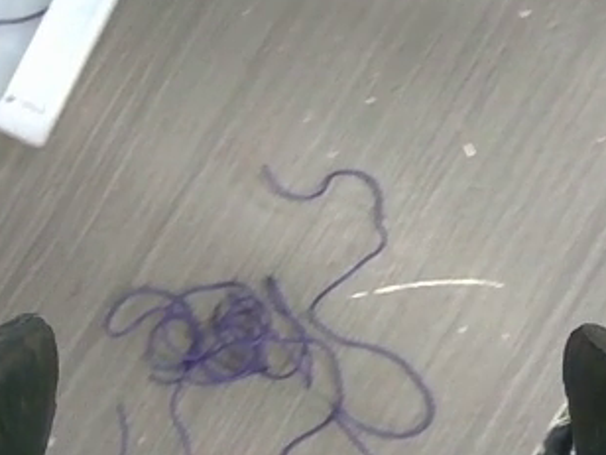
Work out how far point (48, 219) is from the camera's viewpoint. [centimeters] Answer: Around 43.5 centimeters.
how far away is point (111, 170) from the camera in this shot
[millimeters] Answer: Around 436 millimeters.
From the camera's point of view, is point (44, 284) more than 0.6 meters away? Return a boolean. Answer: False
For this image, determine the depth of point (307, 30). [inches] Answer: Around 17.4 inches.
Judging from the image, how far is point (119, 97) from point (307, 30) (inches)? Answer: Around 4.1 inches.
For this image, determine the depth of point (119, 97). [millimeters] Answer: Around 437 millimeters.
